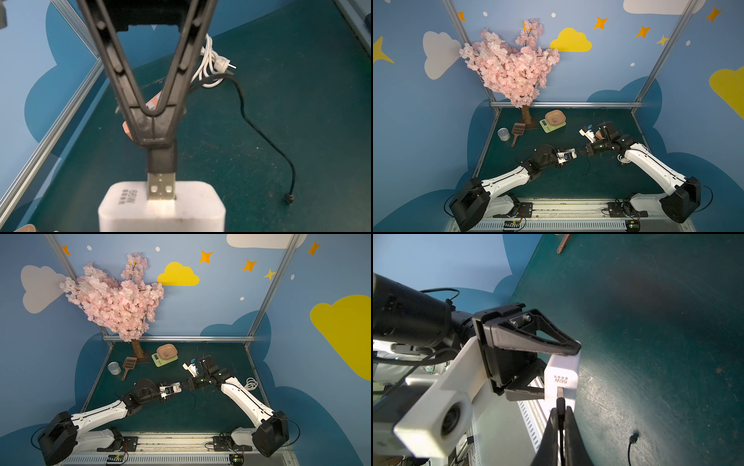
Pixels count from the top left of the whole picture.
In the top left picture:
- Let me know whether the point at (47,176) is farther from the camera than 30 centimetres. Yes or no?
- yes
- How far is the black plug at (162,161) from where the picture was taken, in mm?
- 70 millimetres
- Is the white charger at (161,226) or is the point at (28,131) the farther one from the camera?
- the point at (28,131)
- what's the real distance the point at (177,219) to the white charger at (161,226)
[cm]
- 0.6 centimetres
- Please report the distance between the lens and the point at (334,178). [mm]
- 233 millimetres
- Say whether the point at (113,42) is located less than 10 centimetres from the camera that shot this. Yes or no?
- yes
